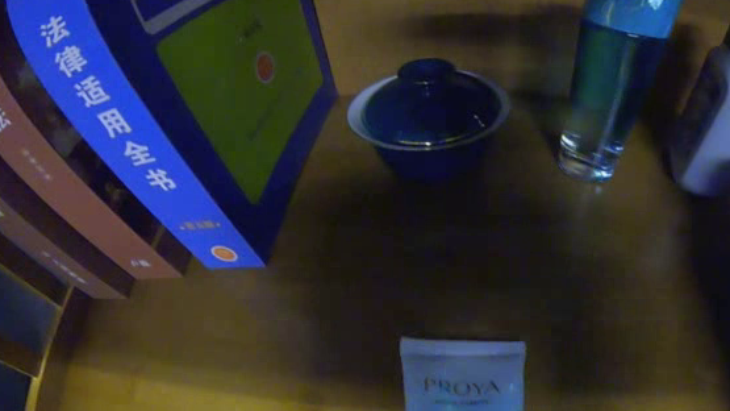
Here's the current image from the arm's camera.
What's the range from the camera to the dark blue lidded bowl at pixel (428,116), in centimetres? That's 19.3 cm.
Find which of point (191,227) and point (632,335) lies farther from the camera. Point (191,227), it's more distant.
what depth is point (363,208) at
Report lengths in centimetres. It's 21.6 cm away.
Depth-wise, which is further back, point (404,318) or point (399,198)? I'd go with point (399,198).
For this image, determine the depth of point (184,335). Report lengths in centimetres. The camera is 19.0 cm from point (184,335).
How far away from the viewer does point (358,261) sit, in centimetres? Roughly 19.4 cm.
Give an estimate of the distance between point (358,261) and the dark blue lidded bowl at pixel (428,116). Report lengths in centimetres. About 8.1 cm, straight-line.
